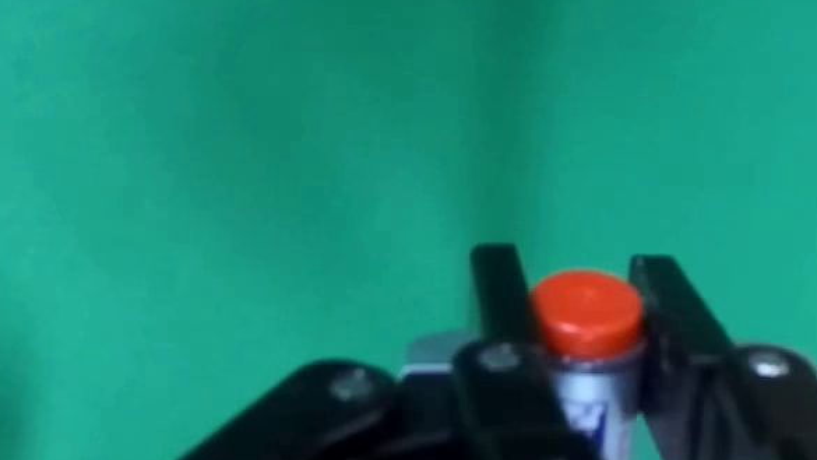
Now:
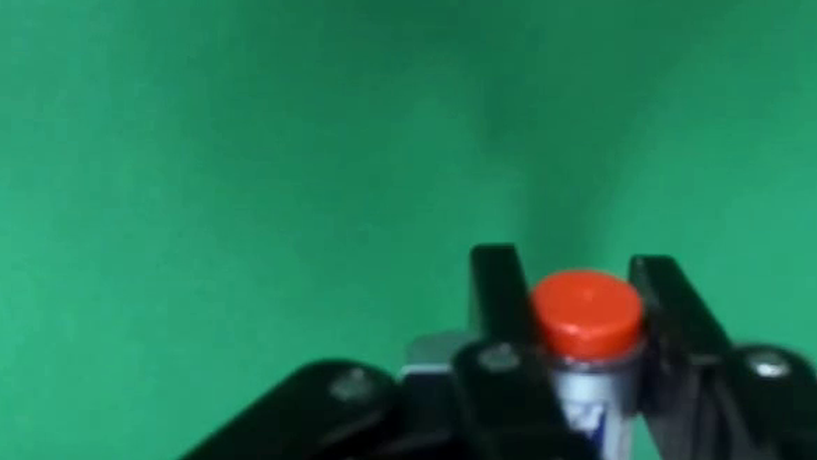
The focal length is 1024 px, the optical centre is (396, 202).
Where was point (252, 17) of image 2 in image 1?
[261, 156]
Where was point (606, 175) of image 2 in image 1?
[514, 237]
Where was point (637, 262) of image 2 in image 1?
on the gripper
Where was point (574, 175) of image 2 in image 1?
[491, 239]
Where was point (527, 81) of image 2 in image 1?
[450, 179]
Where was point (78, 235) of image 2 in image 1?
[155, 311]
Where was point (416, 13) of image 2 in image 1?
[370, 142]
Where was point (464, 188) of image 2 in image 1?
[415, 255]
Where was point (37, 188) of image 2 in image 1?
[126, 281]
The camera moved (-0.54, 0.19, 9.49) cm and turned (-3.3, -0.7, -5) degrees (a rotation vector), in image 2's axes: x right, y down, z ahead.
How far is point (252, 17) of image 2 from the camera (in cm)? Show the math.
In image 1: (261, 156)
Lens distortion: small
Without the rotation = (261, 156) rotated by (3.3, 0.7, 5) degrees = (280, 86)
Shift in y = 86 − 17 = 69 px
Pixels from centre = 86 − 202 = -116 px
Depth = (focal length × move down − pixels from centre × move ahead) ÷ shift = (1024 × 0.19 − (-116) × 9.49) ÷ 69 = (194.56 − (-1100.84)) ÷ 69 = 1295.4 ÷ 69 = 18.8 cm
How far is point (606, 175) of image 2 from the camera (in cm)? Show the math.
In image 1: (514, 237)
Lens distortion: small
Without the rotation = (514, 237) rotated by (3.3, 0.7, 5) degrees = (526, 189)
Shift in x = 526 − 606 = -80 px
Pixels from centre = 526 − 396 = 130 px
Depth = (focal length × move right − pixels from centre × move ahead) ÷ shift = (1024 × (-0.54) − 130 × 9.49) ÷ (-80) = (-552.96 − 1233.7) ÷ (-80) = -1786.66 ÷ (-80) = 22.3 cm
